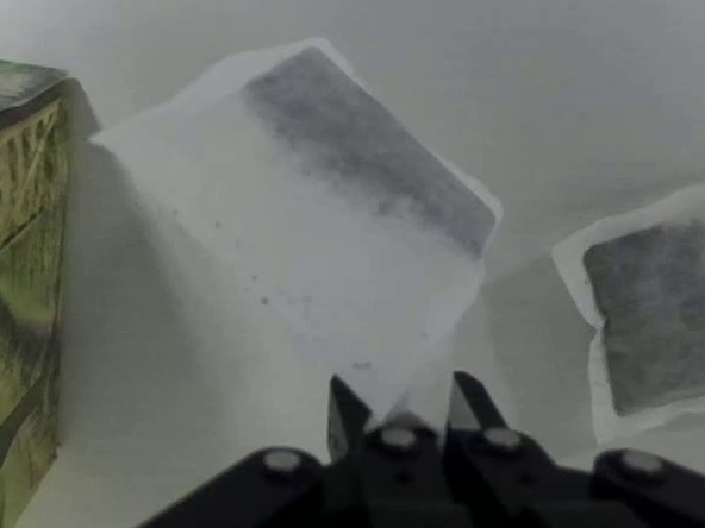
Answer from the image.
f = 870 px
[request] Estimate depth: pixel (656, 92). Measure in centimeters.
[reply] 22.4
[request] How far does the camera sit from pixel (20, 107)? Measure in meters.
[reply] 0.198
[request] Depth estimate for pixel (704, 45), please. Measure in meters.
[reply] 0.220
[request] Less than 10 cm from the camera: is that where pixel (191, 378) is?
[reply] No
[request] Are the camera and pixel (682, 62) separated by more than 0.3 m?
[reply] No
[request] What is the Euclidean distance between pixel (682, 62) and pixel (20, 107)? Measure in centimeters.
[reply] 15.7
